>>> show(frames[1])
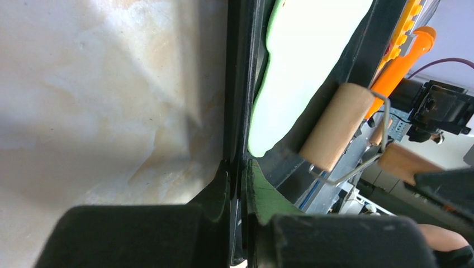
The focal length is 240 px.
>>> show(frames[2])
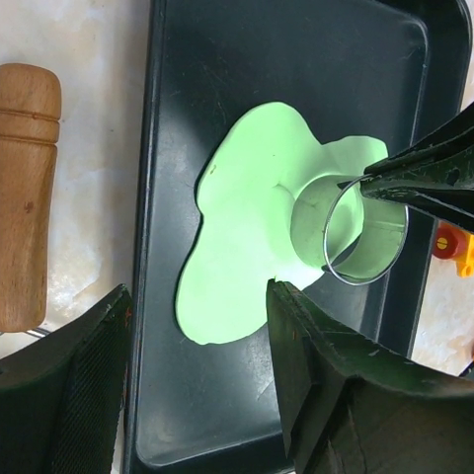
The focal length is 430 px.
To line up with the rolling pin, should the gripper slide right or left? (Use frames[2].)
left

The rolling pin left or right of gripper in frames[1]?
right

